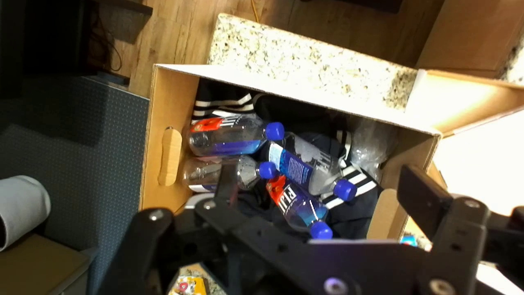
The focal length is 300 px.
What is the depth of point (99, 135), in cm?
188.4
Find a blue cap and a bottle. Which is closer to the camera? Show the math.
Blue cap: pixel (321, 232), depth ≈ 46.0 cm
Bottle: pixel (230, 135), depth ≈ 51.8 cm
Comparison: 46.0 < 51.8
Answer: blue cap
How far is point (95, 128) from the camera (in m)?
1.874
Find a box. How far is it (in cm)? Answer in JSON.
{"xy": [173, 94], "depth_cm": 49.0}
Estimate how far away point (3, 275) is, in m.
1.782
